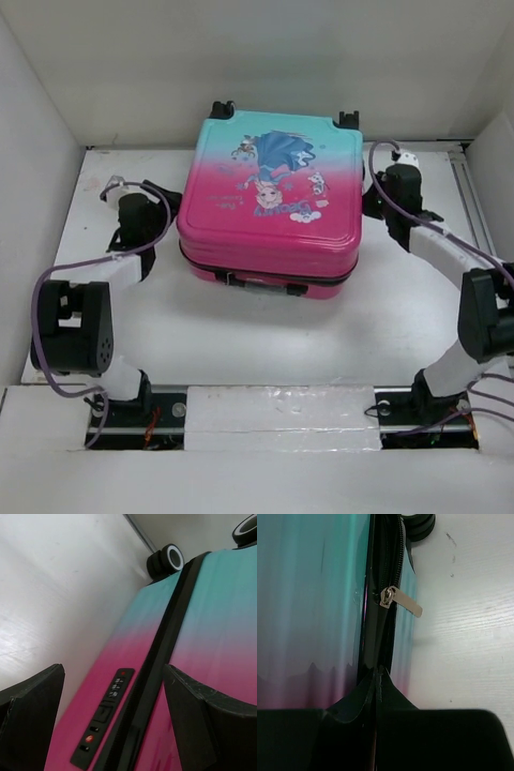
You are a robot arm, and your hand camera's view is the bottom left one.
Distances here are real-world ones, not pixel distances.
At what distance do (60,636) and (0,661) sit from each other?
0.233ft

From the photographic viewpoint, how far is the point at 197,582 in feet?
0.825

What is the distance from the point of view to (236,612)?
190mm

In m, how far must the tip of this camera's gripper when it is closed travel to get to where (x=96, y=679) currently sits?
0.107

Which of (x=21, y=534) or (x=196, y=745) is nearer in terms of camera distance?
(x=196, y=745)

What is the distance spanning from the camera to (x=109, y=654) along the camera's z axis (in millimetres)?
273

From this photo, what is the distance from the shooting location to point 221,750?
0.066 metres

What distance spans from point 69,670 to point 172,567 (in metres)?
0.255

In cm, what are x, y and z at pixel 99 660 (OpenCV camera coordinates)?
(-3.9, 2.5, 27.9)

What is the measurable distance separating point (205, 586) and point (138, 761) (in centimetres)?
19.1

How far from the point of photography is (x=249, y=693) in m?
0.142

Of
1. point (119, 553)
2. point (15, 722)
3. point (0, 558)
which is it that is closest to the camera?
point (15, 722)

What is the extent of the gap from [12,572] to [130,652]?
153 mm

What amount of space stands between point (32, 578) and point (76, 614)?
6.7 cm

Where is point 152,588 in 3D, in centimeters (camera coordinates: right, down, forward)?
(3.7, -8.2, 32.2)

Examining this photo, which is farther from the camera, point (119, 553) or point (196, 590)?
point (119, 553)

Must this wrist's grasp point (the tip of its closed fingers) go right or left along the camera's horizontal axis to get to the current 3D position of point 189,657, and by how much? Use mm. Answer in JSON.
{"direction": "right", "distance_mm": 65}

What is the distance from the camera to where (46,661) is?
9.23 inches

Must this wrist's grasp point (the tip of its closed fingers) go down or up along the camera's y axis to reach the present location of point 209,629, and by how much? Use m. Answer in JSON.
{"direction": "up", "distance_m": 0.030}

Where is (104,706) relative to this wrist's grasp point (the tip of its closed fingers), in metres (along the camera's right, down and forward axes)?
(-0.013, 0.044, 0.054)

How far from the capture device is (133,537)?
38.0 cm

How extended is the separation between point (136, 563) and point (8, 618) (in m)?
0.246

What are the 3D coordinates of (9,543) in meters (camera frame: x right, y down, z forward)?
(-0.126, -0.104, 0.217)

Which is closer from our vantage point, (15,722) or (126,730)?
(15,722)

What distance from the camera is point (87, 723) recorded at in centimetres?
20.2

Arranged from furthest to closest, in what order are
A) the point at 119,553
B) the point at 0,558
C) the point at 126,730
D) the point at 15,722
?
the point at 119,553 > the point at 0,558 > the point at 126,730 > the point at 15,722

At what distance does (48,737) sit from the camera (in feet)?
0.385
